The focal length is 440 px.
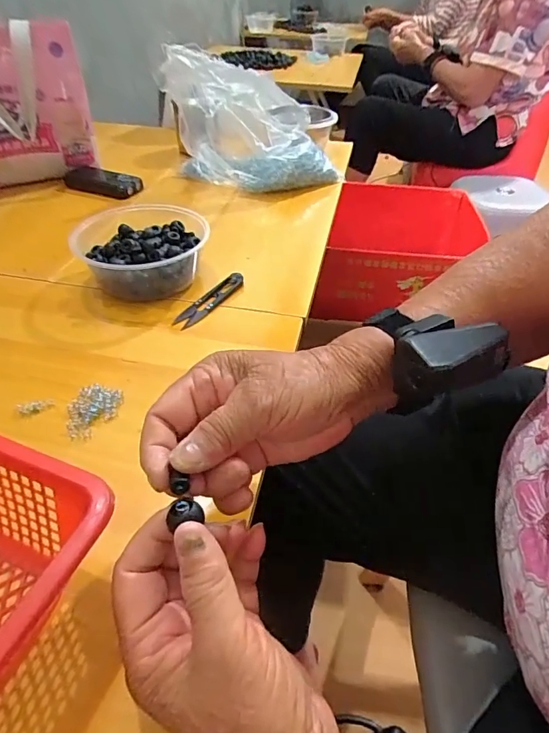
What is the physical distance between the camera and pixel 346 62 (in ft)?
5.31

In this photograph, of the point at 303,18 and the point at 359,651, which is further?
the point at 303,18

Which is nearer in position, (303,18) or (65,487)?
(65,487)

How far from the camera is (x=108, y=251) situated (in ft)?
1.56

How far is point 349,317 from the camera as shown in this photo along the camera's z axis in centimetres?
93.0

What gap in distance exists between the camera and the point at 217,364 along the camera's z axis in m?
0.25

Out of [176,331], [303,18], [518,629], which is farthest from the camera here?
[303,18]

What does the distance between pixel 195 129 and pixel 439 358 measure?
64.8 cm

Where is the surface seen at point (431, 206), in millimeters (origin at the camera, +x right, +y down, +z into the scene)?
(404, -412, 1139)

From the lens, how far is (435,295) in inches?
11.05

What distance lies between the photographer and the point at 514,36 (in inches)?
44.28

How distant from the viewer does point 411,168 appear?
58.51 inches

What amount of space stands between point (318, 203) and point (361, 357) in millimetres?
535

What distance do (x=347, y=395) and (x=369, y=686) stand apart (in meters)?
0.62

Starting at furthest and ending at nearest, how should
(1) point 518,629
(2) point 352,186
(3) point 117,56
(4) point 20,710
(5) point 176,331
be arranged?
(3) point 117,56, (2) point 352,186, (5) point 176,331, (1) point 518,629, (4) point 20,710

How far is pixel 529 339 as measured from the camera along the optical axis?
0.920ft

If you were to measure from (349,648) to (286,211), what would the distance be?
687mm

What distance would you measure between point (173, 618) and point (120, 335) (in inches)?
11.37

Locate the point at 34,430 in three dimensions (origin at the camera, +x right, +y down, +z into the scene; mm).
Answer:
(-189, 50, 348)

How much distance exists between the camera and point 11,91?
0.60 metres

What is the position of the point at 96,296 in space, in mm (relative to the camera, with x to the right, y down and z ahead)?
(-193, -76, 477)

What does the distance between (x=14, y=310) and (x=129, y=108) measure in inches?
44.86
